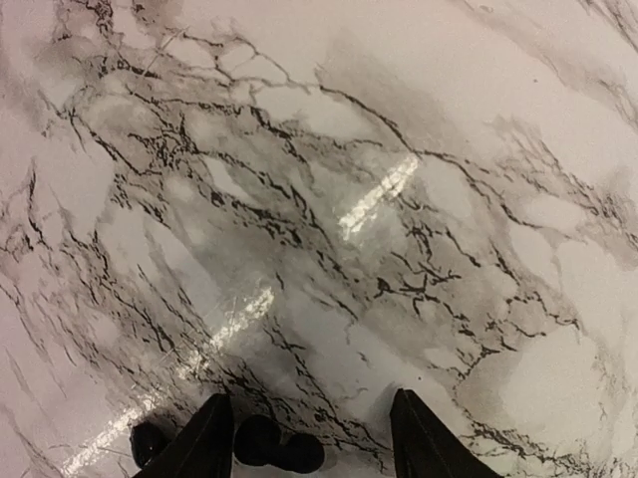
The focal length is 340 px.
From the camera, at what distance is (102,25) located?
0.100 m

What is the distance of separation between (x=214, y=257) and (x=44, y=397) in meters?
0.094

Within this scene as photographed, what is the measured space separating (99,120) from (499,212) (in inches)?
5.37

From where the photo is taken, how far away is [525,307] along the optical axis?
9.6 cm

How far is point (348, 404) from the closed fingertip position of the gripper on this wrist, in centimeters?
1.0

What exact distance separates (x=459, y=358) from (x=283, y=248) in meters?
0.064

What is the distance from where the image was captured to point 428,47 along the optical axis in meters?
0.100

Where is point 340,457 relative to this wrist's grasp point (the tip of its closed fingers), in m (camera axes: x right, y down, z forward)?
(0.008, 0.019, 0.001)

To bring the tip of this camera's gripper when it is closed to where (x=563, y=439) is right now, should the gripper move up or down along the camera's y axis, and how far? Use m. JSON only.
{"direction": "down", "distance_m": 0.029}

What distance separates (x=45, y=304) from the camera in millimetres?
96

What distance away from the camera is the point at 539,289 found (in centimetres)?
9.7

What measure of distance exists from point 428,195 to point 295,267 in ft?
0.145

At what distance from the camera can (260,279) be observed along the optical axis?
97mm

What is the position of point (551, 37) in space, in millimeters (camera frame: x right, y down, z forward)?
(99, -82, 100)

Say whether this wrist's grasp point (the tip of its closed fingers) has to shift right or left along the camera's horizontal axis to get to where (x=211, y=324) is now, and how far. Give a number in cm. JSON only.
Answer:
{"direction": "left", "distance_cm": 3.0}

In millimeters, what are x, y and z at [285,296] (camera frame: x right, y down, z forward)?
(-7, 17, 96)

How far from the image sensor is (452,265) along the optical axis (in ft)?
0.318

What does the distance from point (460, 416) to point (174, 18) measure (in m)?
0.169

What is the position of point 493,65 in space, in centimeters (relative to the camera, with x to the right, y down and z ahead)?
(6.5, -6.1, 9.9)

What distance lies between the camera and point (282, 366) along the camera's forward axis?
0.096 metres

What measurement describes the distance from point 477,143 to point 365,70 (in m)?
0.042

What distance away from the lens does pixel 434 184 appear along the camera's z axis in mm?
98
